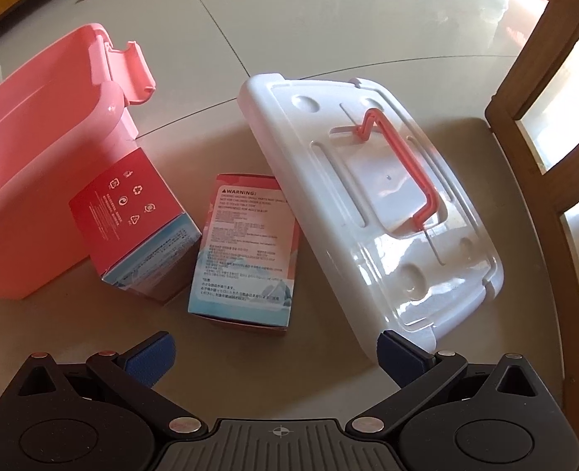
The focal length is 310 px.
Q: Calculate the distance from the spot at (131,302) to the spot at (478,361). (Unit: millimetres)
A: about 301 millimeters
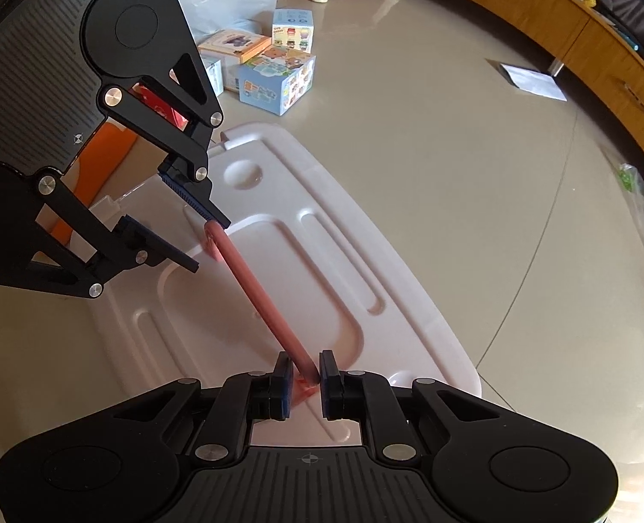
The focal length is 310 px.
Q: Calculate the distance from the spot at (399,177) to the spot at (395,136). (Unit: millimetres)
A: about 87 millimeters
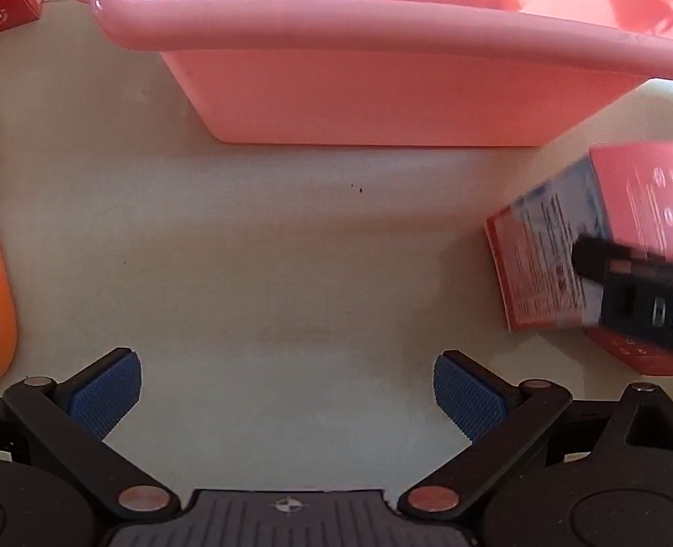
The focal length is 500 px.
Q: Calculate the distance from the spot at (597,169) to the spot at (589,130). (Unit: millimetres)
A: about 187 millimeters
